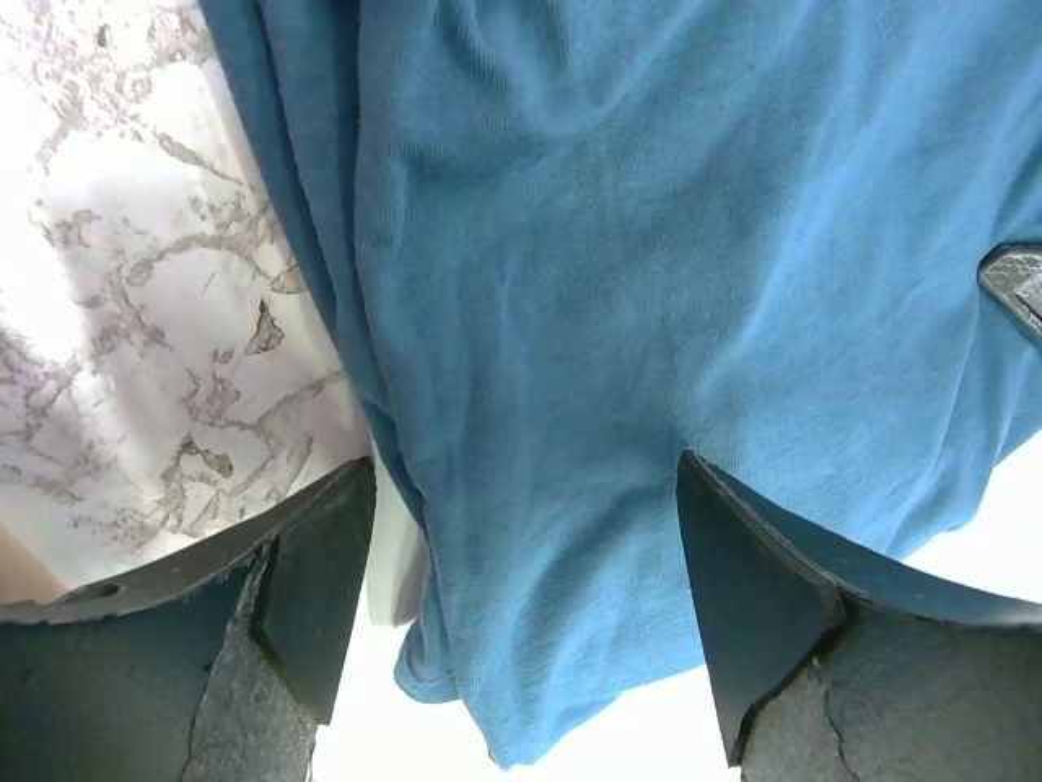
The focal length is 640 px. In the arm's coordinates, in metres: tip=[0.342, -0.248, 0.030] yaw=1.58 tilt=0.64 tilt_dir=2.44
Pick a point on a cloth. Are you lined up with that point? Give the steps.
Cloth: at (606, 237)
Going straight down, the gripper lands at: (518, 468)
Offset right in the image ≈ 0.023 m
Offset up in the image ≈ 0.052 m
Image right, in the arm's axes = (cos(yaw), sin(yaw)) = (cos(1.58), sin(1.58)) = (-0.009, 1.000)
Image up, in the arm's axes = (-sin(yaw), cos(yaw)) = (-1.000, -0.009)
Move = offset right × image right + offset up × image up = 0.023 × (-0.009, 1.000) + 0.052 × (-1.000, -0.009) = (-0.052, 0.023) m
Goal = tip + move = (0.342, -0.248) + (-0.052, 0.023) = (0.290, -0.225) m
Distance to move = √((-0.052)² + 0.023²) = 0.057 m
Lined up (within 0.02 m)? 0.057 ≥ 0.02, so no
